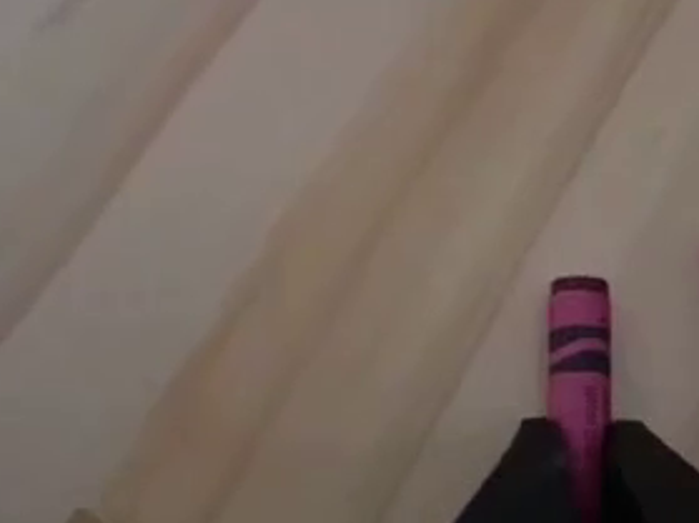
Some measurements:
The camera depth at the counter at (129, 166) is 11.4 cm.
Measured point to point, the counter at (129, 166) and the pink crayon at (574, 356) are 6.3 cm apart.
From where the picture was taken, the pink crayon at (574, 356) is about 9.6 cm away.
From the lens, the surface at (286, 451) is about 10.1 cm away.
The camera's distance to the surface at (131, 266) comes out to 11.0 cm.
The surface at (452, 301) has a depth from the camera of 10.4 cm.
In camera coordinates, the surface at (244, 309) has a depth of 10.7 cm.
